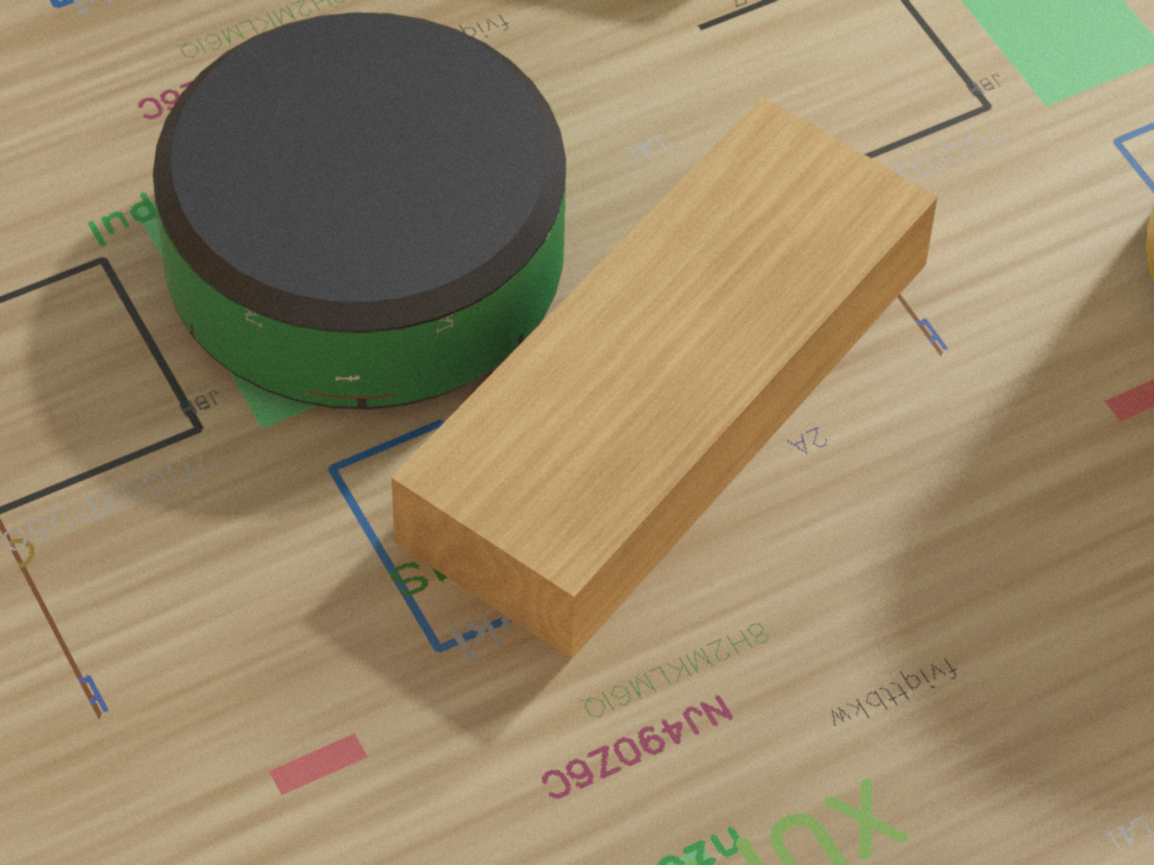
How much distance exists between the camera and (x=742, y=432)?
671 mm

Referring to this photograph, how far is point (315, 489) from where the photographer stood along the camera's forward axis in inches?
26.71

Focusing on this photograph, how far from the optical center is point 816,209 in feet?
2.28

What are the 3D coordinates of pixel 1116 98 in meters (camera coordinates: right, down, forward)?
(0.120, -0.074, 0.743)

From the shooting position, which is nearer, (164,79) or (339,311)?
(339,311)

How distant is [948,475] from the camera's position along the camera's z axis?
2.243 ft

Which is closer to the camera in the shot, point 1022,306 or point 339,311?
point 339,311

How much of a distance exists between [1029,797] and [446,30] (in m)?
0.20

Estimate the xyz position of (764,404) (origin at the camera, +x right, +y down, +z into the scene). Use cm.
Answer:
(3.8, -0.6, 67.2)

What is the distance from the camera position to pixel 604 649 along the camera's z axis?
0.66 metres

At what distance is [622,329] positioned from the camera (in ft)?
2.21

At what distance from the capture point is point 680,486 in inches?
25.82

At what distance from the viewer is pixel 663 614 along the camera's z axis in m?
0.66

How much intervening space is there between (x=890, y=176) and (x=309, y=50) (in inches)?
4.91

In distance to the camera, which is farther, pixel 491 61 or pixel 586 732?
pixel 491 61

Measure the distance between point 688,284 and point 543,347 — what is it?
34 mm

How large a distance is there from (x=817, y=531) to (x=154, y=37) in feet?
0.64
